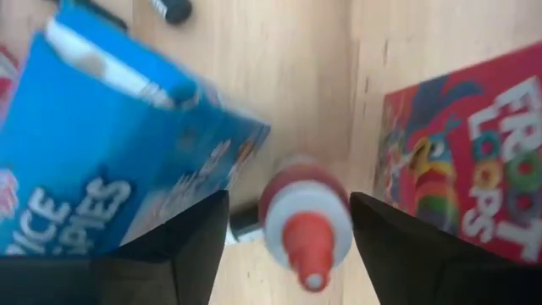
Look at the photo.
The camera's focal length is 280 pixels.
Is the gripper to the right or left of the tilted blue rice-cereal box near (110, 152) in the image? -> Right
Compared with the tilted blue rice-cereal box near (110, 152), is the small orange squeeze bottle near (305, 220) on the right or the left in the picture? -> Right
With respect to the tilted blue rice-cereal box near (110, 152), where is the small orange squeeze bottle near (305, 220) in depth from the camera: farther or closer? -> Farther
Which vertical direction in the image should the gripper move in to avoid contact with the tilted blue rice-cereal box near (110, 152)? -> Down
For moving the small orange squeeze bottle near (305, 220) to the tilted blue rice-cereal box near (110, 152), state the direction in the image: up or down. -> Up
